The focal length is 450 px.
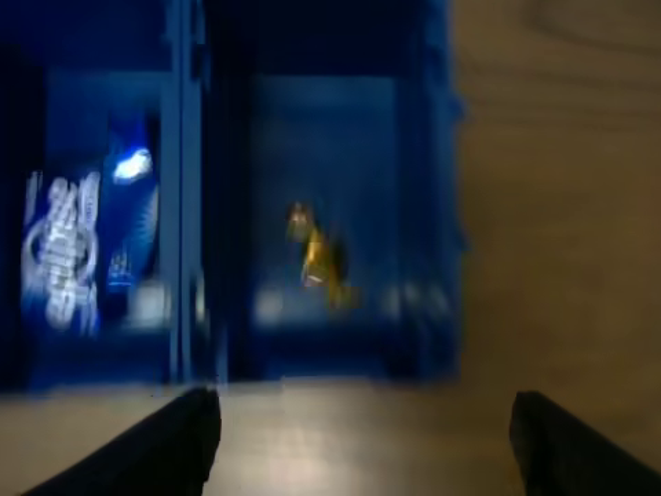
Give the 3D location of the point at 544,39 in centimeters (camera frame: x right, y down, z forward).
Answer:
(12.7, -12.4, 25.8)

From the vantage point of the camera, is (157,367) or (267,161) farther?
(267,161)

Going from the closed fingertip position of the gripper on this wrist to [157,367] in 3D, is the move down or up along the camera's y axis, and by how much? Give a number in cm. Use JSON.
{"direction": "down", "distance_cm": 2.3}

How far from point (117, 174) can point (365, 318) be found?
137 millimetres

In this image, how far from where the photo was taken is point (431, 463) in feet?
0.778

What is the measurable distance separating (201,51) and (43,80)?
118 millimetres

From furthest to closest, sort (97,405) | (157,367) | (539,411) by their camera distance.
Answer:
1. (97,405)
2. (157,367)
3. (539,411)

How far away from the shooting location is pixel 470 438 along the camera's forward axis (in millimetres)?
239

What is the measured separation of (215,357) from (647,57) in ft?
0.979

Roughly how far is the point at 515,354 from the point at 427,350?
85mm

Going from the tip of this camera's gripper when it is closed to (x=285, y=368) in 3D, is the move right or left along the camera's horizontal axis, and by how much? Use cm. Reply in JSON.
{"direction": "left", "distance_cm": 3.0}

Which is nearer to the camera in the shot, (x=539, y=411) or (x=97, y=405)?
(x=539, y=411)

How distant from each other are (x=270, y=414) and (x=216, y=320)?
78 mm

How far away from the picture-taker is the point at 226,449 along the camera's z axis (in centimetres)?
23.5

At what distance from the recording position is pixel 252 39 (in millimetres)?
208

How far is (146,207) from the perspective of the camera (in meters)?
0.206

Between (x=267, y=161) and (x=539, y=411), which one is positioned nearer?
(x=539, y=411)

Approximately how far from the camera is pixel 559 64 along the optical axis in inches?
10.10

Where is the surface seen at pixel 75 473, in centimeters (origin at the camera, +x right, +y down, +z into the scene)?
(-3.4, 3.0, 6.3)

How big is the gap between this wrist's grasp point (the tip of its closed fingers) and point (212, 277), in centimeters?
9.7

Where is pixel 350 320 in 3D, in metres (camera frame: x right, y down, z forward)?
(0.011, 0.038, 0.239)

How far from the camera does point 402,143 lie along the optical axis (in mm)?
229

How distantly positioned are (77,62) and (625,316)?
0.321 metres

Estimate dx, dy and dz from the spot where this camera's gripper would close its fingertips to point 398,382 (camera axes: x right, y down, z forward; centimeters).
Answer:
(2.2, 3.0, 10.5)

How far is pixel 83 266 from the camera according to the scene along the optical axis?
0.214 metres

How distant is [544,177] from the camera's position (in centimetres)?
25.1

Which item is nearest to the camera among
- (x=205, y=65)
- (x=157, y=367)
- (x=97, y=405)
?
(x=205, y=65)
